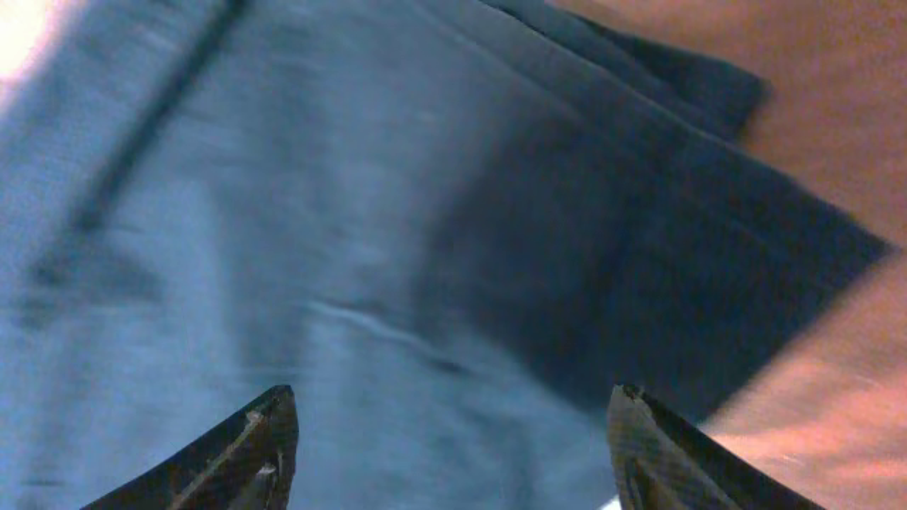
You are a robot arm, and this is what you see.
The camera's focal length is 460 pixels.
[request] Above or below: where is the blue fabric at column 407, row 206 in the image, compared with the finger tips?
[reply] Above.
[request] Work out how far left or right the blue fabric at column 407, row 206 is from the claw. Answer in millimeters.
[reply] Left: 16 mm.
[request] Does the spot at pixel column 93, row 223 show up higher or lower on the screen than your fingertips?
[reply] Higher.
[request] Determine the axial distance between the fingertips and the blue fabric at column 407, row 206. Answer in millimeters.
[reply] 94 mm.
